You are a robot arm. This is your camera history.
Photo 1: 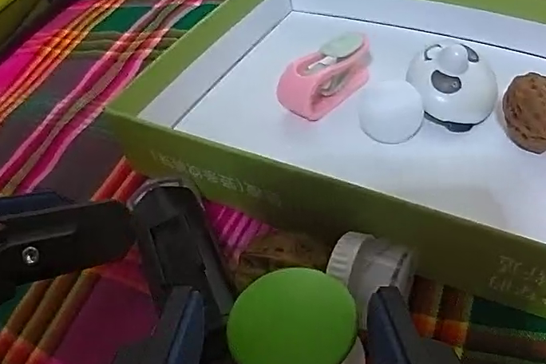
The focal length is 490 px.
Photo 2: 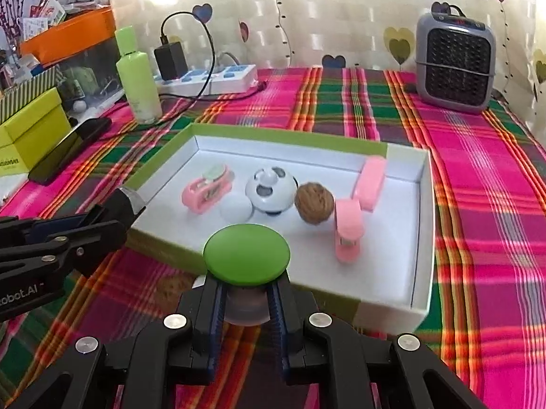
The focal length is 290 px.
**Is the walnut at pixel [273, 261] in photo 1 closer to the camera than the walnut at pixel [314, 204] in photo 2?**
yes

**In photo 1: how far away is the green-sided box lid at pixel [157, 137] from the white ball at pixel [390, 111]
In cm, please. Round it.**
about 9 cm

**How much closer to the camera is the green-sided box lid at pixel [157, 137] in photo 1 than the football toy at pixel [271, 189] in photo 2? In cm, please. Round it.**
5 cm

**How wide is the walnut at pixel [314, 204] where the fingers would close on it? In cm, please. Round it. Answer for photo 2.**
about 3 cm

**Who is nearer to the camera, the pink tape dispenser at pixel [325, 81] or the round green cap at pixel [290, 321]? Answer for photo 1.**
the round green cap

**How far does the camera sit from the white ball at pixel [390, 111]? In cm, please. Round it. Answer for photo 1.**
about 19 cm

